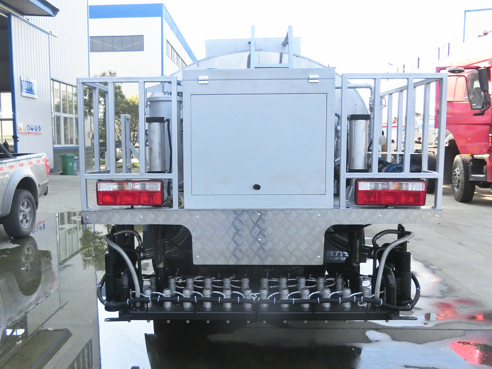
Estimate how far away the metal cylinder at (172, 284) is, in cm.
233.4
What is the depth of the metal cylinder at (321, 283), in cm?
230.8
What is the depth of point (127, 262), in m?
2.033
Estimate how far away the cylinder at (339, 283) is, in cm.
218.0
